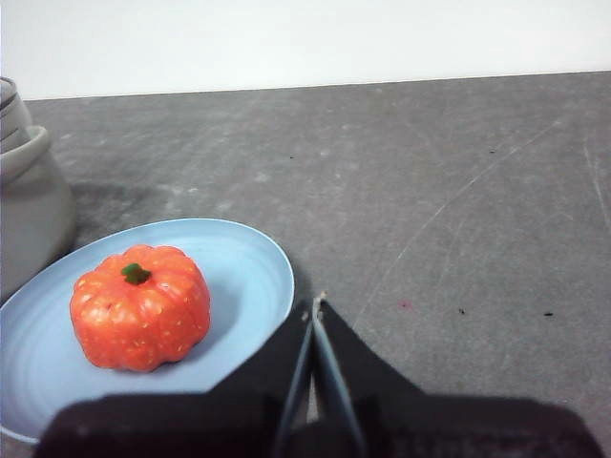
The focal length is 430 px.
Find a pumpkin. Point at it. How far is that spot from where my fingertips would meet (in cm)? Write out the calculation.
Where the fingertips would meet: pixel (312, 310), depth ≈ 13.4 cm
Pumpkin: pixel (139, 307), depth ≈ 23.9 cm
Forward = object depth − fingertip depth = 23.9 − 13.4 = 10.5 cm
Right of the fingertips ≈ -9.6 cm
Down from the fingertips ≈ 1.8 cm
Total distance = √(forward² + right² + down²) = √(10.5² + (-9.6)² + 1.8²) = 14.3 cm
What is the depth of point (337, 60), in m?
0.726
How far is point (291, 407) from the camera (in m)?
0.086
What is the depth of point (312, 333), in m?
0.108
